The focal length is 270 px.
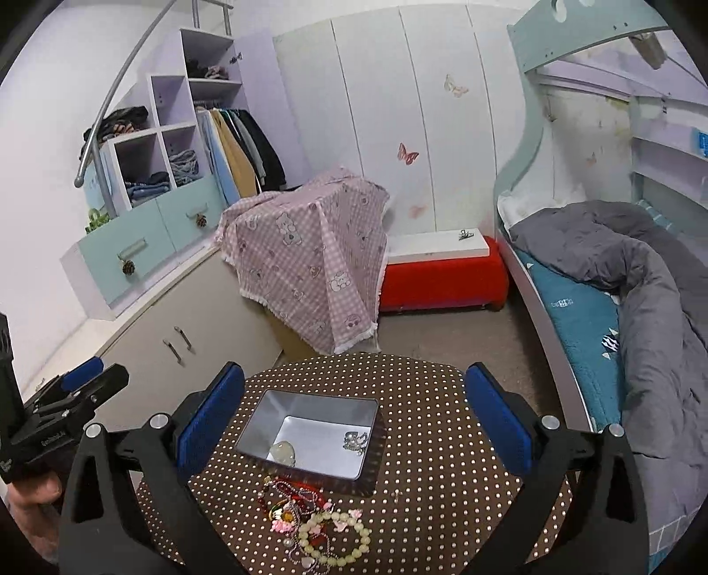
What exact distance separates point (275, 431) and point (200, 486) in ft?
0.467

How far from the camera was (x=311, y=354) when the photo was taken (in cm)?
131.6

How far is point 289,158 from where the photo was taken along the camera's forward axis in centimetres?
145.9

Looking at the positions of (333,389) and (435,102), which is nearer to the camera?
(333,389)

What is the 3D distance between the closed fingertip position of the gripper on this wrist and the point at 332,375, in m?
0.285

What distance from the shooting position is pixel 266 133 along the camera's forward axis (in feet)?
4.526

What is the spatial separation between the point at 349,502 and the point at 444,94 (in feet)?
5.455

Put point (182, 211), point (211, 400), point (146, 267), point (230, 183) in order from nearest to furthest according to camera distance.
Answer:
point (211, 400) < point (146, 267) < point (182, 211) < point (230, 183)

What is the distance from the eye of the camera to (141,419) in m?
0.588

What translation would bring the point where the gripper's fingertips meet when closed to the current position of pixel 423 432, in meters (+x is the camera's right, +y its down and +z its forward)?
(0.082, 0.132, 0.153)

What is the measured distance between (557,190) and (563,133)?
0.367 meters

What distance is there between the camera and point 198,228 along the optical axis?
3.328ft

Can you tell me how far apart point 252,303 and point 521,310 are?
4.751 feet

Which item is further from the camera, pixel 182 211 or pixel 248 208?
pixel 248 208

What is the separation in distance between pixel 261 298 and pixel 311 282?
282 mm

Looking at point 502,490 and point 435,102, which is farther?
point 435,102

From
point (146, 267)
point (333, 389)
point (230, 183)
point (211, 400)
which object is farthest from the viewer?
point (230, 183)

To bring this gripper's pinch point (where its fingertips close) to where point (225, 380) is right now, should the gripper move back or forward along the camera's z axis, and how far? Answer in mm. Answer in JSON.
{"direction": "back", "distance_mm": 37}

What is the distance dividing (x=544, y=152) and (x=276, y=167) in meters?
1.565

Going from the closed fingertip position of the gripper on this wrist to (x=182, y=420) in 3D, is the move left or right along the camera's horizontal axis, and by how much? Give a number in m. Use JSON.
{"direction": "left", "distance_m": 0.054}

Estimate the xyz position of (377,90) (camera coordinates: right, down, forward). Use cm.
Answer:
(13.7, -109.6, 122.3)

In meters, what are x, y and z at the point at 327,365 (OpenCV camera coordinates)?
(-0.040, 0.120, 0.418)

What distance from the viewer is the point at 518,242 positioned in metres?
1.131

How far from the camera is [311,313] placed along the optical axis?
1.135m

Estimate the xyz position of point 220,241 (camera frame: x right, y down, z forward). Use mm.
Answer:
(-548, -196, 1025)

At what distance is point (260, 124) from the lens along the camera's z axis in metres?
1.351

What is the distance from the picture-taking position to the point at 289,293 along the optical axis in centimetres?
112.6
